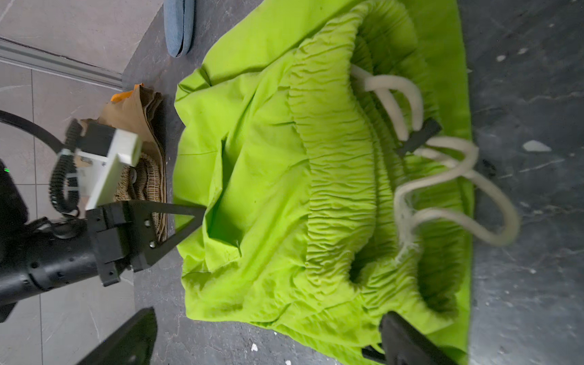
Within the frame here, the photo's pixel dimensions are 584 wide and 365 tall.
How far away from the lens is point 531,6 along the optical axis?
0.129 m

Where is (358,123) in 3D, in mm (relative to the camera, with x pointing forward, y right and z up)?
(135, 37, 31)

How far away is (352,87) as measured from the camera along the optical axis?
14.1cm

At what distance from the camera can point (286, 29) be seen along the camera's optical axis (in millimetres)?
196

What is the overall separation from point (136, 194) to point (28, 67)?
0.460 metres

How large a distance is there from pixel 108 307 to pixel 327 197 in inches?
29.46

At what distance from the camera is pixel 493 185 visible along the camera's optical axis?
13.6cm

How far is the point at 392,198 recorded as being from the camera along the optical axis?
139mm

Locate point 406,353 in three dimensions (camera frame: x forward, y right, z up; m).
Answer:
(0.079, 0.038, -0.054)

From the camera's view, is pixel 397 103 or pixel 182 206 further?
pixel 182 206

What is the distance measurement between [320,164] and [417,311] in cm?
8.9

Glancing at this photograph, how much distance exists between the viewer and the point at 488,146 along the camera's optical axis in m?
0.138

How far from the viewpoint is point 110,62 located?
0.578 metres

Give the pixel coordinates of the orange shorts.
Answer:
(120,98)

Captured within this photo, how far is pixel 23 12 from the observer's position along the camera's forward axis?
402 mm

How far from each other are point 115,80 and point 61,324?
61.9cm

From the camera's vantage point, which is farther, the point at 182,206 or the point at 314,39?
the point at 182,206

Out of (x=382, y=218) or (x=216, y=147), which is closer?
(x=382, y=218)
